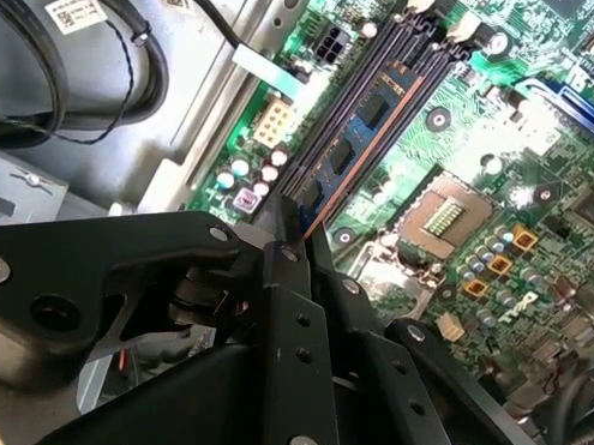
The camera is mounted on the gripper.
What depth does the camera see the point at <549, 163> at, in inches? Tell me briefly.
The depth is 9.6 in.
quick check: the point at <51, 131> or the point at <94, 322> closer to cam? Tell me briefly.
the point at <94, 322>
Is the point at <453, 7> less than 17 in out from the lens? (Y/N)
Y
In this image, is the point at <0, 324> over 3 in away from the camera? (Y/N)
N
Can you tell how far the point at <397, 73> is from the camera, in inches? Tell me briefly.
Its depth is about 5.2 in.
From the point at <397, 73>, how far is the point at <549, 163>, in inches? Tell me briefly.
approx 5.9 in
